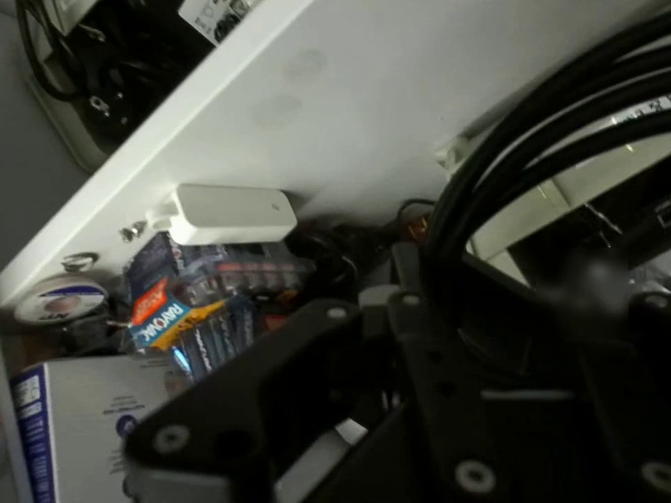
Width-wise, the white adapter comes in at 30 mm.
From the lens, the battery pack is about 264 mm away.
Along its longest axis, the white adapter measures 78 mm.
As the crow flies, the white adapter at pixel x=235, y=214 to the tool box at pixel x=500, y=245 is 140 mm.
